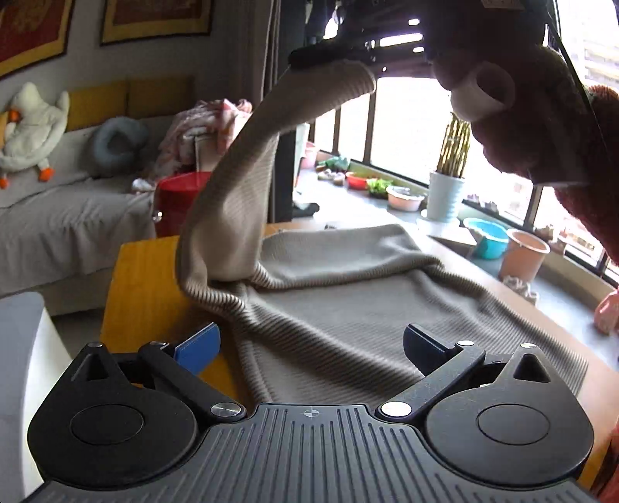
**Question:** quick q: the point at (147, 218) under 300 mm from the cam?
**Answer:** Nope.

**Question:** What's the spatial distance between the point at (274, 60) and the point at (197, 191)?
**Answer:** ~800 mm.

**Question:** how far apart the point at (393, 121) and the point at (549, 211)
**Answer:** ~1823 mm.

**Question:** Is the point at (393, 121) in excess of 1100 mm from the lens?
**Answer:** Yep.

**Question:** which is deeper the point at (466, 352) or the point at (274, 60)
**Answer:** The point at (274, 60).

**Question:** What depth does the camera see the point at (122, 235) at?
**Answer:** ~818 mm.

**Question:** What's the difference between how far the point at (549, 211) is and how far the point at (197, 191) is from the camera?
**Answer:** ~919 mm.

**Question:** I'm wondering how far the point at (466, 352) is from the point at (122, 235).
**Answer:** ~1002 mm.

